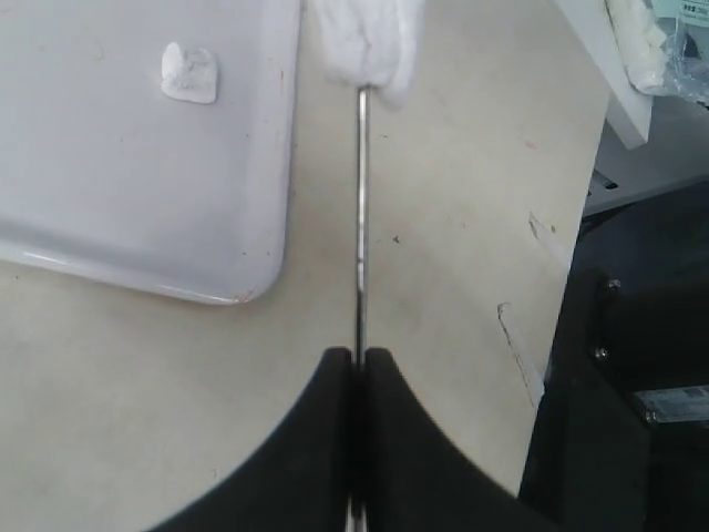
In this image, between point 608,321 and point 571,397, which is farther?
point 608,321

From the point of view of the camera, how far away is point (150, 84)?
0.820ft

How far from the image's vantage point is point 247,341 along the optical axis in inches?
9.41

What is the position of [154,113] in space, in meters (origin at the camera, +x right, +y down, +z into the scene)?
(-0.089, -0.057, 0.246)

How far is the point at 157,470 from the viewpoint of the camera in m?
0.199

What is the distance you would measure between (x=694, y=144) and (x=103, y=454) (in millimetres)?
1538

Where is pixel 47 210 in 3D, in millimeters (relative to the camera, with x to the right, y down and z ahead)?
(-113, -12, 204)

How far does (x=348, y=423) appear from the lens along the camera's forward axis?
0.090 m

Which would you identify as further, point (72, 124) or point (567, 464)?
point (567, 464)

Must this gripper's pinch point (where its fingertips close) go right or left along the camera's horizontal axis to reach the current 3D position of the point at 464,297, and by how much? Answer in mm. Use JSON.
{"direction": "right", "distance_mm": 70}

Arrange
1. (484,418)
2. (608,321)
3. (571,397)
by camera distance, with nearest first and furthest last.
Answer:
1. (484,418)
2. (571,397)
3. (608,321)

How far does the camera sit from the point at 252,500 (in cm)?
6.4

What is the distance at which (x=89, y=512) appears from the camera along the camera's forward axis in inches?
7.16

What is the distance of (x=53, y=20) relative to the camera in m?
0.230

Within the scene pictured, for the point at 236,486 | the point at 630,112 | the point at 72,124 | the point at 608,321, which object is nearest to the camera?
the point at 236,486

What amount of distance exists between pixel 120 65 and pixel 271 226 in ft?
0.318

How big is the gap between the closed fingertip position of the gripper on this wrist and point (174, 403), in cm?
11.9

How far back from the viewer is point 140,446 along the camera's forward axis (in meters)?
0.198

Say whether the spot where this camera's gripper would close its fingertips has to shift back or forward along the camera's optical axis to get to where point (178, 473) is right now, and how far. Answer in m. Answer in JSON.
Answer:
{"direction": "forward", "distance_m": 0.084}

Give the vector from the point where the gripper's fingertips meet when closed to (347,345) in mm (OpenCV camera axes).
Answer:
(-4, 21, 155)

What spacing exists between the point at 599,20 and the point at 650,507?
60.4cm

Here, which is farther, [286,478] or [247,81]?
[247,81]

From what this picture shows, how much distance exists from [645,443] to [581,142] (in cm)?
29.5

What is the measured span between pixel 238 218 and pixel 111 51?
0.091m

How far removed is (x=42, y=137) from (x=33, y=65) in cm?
3.1

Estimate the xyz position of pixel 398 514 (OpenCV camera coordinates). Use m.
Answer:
(0.005, 0.030, 0.061)

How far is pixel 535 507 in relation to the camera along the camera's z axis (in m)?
0.327
